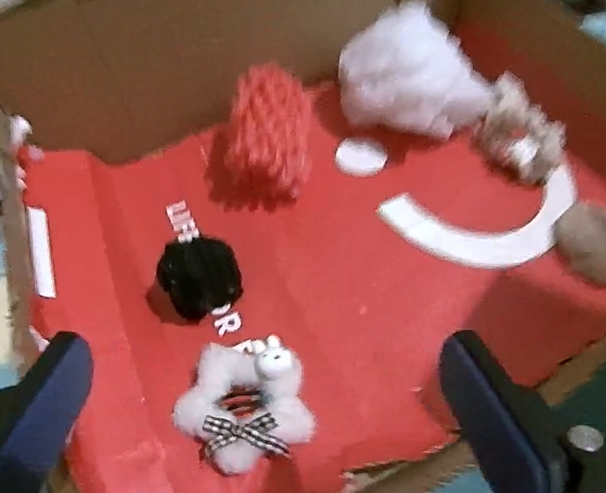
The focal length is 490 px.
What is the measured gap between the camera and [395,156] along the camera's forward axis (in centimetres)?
30.1

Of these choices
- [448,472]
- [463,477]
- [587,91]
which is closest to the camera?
[448,472]

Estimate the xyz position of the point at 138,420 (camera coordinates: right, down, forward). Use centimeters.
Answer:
(-6.9, 7.7, 19.5)

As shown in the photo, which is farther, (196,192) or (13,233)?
(196,192)

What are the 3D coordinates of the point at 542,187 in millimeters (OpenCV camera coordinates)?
(148, -33, 276)

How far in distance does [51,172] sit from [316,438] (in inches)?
8.30

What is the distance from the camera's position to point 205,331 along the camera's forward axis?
0.783 feet

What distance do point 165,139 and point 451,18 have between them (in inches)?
9.46

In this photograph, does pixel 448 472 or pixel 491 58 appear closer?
pixel 448 472

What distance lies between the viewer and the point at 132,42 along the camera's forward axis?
0.836 feet

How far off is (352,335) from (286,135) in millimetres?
110

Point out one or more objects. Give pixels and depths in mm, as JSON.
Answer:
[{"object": "checked bow", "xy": [246, 433], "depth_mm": 192}, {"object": "open cardboard box", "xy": [184, 25], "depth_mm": 263}, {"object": "black scrunchie", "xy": [200, 281], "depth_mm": 224}, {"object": "white fluff ball", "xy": [404, 81], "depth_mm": 271}, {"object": "beige scrunchie", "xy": [520, 129], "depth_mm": 269}]

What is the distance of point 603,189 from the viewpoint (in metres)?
0.271

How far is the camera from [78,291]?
0.738 ft

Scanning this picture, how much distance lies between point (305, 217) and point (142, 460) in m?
0.155

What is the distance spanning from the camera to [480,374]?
0.093 m

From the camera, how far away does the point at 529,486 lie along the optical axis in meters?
0.070

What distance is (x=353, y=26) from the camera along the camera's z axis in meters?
0.317
